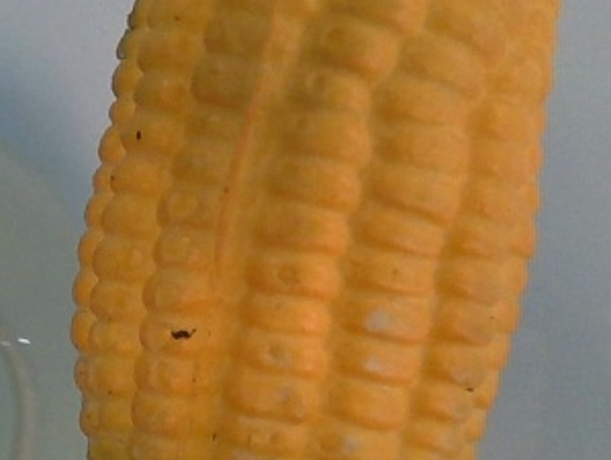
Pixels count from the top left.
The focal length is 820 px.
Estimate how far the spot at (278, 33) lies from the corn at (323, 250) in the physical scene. 2.0 cm
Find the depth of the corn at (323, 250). 7.1 cm
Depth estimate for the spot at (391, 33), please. 7.4 cm
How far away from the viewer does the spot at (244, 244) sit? 7.2 cm
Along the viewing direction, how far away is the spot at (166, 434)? 7.1 cm
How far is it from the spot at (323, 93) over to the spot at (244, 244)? 1.5 cm
